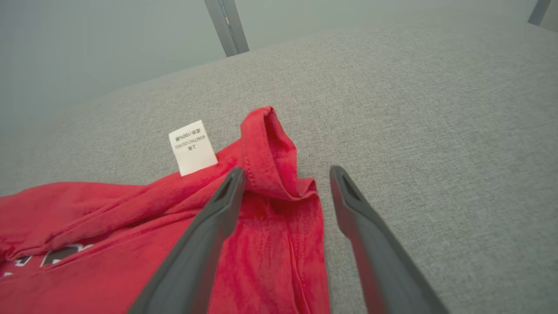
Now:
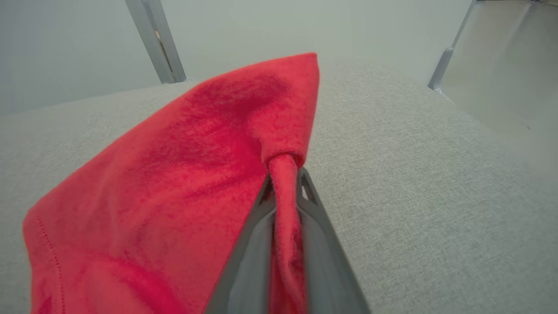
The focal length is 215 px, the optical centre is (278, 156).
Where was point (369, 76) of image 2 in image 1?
[463, 16]
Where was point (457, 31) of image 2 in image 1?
out of view
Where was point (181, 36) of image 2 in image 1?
[246, 12]
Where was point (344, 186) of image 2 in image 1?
[460, 114]
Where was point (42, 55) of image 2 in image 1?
[130, 44]
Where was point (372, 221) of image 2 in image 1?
[501, 145]
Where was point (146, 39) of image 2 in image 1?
[215, 19]
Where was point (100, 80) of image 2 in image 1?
[177, 63]
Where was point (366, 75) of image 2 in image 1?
[458, 15]
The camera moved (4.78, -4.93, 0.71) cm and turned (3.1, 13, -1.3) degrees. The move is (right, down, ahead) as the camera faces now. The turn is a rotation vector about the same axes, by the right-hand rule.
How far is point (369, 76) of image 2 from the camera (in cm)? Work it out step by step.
Same point in image 1: (463, 16)
Lens distortion: too large to triangulate
Estimated depth ≈ 35.9 cm
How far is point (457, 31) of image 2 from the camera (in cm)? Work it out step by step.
Same point in image 1: out of view, so can't triangulate
Estimated depth ≈ 73.9 cm
